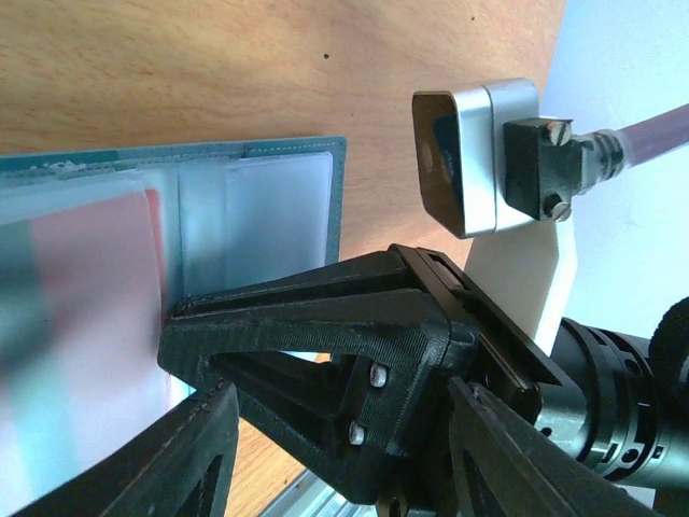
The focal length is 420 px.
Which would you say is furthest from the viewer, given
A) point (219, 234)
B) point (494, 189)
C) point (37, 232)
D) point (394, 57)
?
point (394, 57)

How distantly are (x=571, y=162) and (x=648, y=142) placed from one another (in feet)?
0.087

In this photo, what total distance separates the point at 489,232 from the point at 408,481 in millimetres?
74

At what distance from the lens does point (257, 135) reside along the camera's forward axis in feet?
0.486

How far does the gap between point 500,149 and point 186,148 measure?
0.289 ft

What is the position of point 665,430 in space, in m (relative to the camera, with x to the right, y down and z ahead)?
(0.103, 0.056, 0.133)

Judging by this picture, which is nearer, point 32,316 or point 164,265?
point 32,316

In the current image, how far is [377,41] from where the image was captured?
196mm

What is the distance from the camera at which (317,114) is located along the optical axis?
0.566ft

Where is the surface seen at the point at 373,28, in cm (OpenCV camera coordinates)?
(1.4, -10.2, 18.9)

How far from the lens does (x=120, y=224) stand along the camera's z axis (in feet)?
0.349

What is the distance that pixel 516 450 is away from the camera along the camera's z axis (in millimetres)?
66

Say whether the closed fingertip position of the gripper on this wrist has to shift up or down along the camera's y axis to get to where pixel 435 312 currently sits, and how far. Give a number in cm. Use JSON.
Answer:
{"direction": "up", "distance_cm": 1.8}

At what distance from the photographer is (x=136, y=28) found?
10.4cm

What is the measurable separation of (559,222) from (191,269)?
4.25 inches

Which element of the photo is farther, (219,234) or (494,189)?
(219,234)

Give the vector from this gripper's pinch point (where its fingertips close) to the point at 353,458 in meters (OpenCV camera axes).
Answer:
(0.003, 0.025, 0.026)

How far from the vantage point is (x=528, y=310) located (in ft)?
0.402

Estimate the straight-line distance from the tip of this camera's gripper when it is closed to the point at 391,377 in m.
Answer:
0.021

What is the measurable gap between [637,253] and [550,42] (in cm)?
31.0

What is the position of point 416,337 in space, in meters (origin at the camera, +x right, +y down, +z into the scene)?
(0.019, 0.021, 0.107)

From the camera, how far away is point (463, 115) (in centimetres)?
10.7

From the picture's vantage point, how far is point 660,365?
14.1cm

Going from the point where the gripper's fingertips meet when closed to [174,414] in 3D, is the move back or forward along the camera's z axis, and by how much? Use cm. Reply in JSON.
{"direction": "back", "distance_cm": 2.0}

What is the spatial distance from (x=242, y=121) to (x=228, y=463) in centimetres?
10.3

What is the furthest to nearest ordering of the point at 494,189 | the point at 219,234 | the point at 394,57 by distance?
1. the point at 394,57
2. the point at 219,234
3. the point at 494,189

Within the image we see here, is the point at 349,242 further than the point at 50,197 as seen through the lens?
Yes
